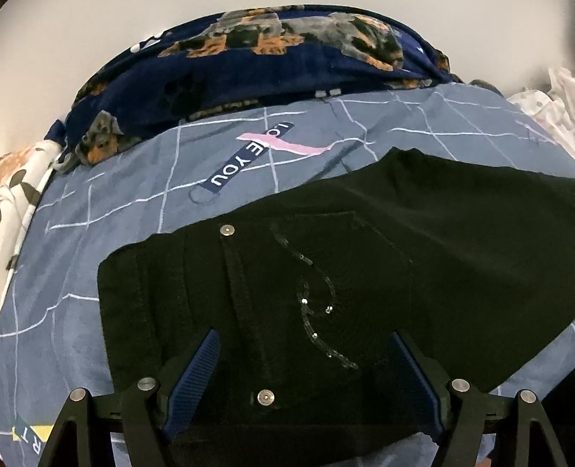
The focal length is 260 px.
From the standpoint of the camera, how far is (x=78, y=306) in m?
0.172

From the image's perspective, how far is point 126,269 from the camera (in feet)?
0.519

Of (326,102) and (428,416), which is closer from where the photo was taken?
(428,416)

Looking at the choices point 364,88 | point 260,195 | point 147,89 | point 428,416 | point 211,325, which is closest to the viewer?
point 428,416

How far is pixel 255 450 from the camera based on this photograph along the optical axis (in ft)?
0.356

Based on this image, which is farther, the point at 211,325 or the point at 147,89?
the point at 147,89

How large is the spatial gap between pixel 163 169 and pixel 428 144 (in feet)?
1.123

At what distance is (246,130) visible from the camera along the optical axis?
331mm

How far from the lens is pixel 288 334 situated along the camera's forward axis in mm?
149

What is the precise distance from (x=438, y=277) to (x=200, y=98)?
1.224 feet

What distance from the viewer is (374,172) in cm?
23.6

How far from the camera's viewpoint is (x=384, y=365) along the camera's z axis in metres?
0.136

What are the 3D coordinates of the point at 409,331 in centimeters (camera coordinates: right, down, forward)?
(7.9, 6.2, 14.7)

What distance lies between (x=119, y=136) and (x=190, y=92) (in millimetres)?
133

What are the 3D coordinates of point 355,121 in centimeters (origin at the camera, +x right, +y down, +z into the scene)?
(9.2, -15.7, 33.1)

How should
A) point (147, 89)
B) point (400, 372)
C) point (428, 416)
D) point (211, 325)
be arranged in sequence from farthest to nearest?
point (147, 89) → point (211, 325) → point (400, 372) → point (428, 416)

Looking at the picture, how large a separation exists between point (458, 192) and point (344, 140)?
14.3cm

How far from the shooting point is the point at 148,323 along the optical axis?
0.141 m

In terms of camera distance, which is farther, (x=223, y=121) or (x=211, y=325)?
(x=223, y=121)

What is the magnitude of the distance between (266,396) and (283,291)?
6.6 cm

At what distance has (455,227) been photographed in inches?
7.81

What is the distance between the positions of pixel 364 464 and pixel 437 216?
205 millimetres

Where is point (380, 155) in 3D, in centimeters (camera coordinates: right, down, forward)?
(10.4, -9.1, 27.7)
